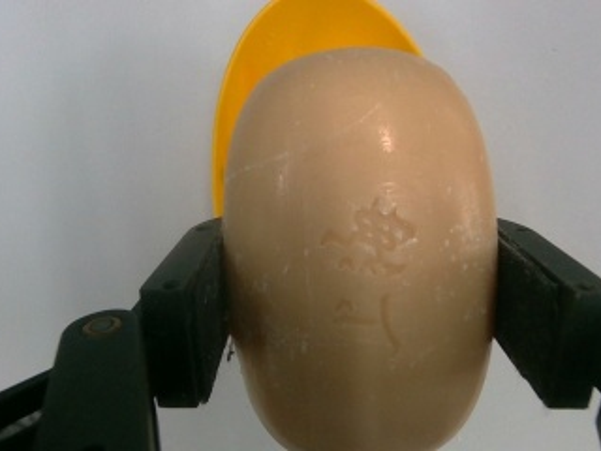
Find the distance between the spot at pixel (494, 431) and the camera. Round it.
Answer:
0.18 meters
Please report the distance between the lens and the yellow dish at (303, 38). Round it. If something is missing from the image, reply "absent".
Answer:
0.17 meters
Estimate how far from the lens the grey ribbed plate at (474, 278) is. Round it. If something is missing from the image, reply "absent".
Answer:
absent
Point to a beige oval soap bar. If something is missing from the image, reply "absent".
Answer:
(357, 245)
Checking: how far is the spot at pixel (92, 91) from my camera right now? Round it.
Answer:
0.18 meters
